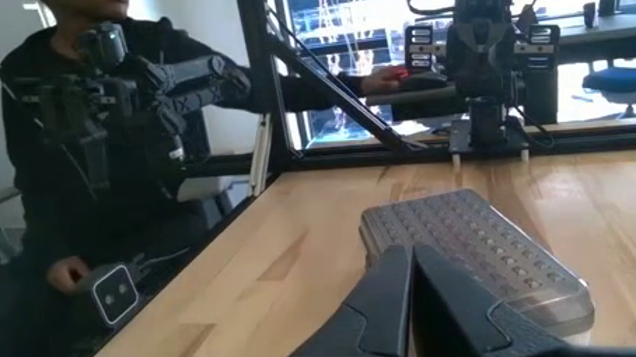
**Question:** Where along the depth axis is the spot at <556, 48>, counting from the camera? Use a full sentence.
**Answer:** The spot at <556, 48> is at a depth of 50.9 cm.

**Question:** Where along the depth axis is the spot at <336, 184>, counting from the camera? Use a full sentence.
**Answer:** The spot at <336, 184> is at a depth of 71.8 cm.

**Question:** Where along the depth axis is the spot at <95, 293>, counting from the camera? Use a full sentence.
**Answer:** The spot at <95, 293> is at a depth of 41.9 cm.

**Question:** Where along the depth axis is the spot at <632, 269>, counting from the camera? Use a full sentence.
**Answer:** The spot at <632, 269> is at a depth of 37.8 cm.

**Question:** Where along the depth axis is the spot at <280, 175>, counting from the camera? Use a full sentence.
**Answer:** The spot at <280, 175> is at a depth of 80.5 cm.

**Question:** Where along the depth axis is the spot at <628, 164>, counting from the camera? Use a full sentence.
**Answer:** The spot at <628, 164> is at a depth of 59.3 cm.

